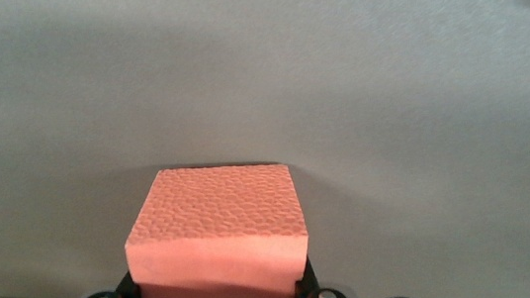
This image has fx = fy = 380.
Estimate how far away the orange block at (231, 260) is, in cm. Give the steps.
Physical size ≈ 5.7 cm
Edges: (128, 260), (305, 260)
Apparent size = 305 − 128 = 177 px
Distance = focal length × physical size / apparent size = 380 × 5.7 / 177 = 12.2 cm
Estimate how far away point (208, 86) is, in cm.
17.2
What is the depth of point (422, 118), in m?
0.17
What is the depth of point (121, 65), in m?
0.17
